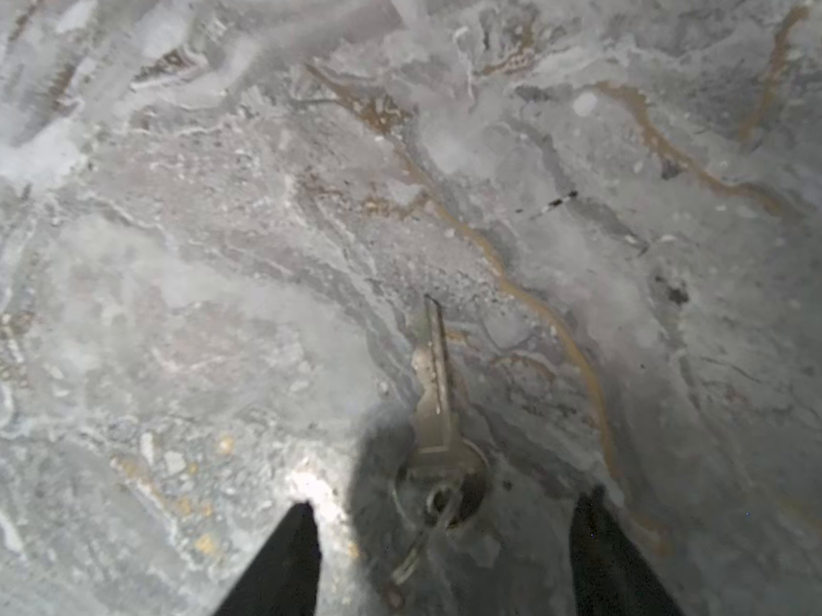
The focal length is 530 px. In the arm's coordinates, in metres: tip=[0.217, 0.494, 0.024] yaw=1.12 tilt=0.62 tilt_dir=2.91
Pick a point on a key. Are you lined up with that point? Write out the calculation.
Key: at (435, 418)
Going straight down, the gripper lands at: (450, 506)
Offset right in the picture ≈ -0.003 m
Offset up in the picture ≈ 0.015 m
Picture right, in the arm's axes = (cos(yaw), sin(yaw)) = (cos(1.12), sin(1.12)) = (0.436, 0.900)
Picture up, in the arm's axes = (-sin(yaw), cos(yaw)) = (-0.900, 0.436)
Move = offset right × picture right + offset up × picture up = -0.003 × (0.436, 0.900) + 0.015 × (-0.900, 0.436) = (-0.015, 0.004) m
New position = tip + move = (0.217, 0.494) + (-0.015, 0.004) = (0.202, 0.498) m
Length of the move = √((-0.015)² + 0.004²) = 0.016 m
Lined up (within 0.02 m)? 0.016 < 0.02, so yes
